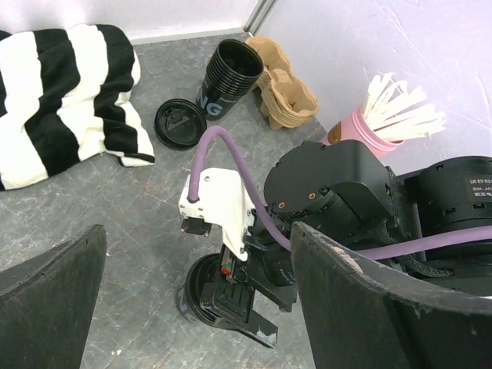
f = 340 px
[request] how far to the black-and-white striped cloth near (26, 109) from the fingertips
[reply] Roughly 408 mm.
